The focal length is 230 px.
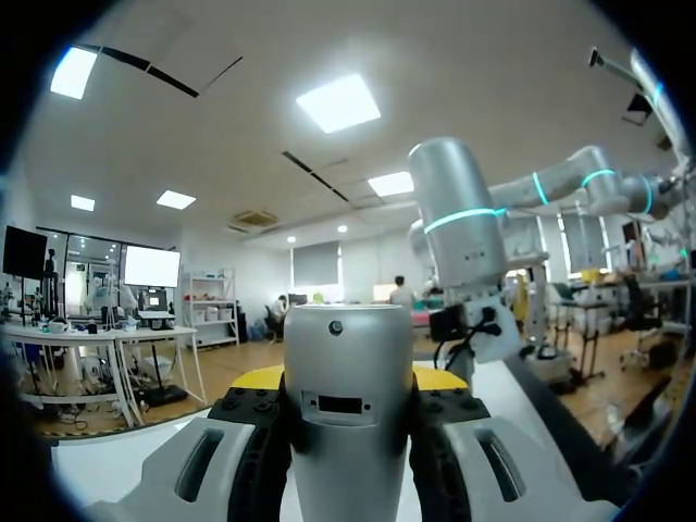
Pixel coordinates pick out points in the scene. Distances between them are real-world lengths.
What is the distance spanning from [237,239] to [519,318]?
6395 millimetres

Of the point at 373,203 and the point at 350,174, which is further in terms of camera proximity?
the point at 373,203

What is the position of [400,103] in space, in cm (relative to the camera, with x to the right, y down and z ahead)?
(44.1, -153.4, 171.1)

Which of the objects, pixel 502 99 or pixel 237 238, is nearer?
pixel 502 99

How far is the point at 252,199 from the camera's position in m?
3.425

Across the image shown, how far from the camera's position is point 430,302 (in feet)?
6.424

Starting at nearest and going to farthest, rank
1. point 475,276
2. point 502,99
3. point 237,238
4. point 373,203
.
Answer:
point 475,276 < point 502,99 < point 373,203 < point 237,238

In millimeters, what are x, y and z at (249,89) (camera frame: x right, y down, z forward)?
(-874, -1510, 1354)

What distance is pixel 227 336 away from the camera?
4432 mm

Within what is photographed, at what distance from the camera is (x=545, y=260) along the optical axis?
152.7 centimetres

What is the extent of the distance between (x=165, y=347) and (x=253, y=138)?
3.978 metres

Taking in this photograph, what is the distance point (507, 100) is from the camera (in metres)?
1.392

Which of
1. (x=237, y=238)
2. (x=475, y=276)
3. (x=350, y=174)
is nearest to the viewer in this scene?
(x=475, y=276)

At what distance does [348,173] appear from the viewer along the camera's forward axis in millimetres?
2994

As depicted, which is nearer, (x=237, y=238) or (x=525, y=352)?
(x=525, y=352)

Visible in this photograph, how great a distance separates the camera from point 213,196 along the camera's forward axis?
3.070 m

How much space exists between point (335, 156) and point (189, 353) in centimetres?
399.8

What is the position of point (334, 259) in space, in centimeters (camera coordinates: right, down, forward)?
(-45.8, -22.7, 559.2)

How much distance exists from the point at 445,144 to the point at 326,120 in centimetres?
203.1

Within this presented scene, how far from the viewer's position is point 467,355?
0.736 feet

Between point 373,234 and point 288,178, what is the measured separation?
9.312ft

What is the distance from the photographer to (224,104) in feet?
4.712

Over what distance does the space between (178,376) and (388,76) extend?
3.904m
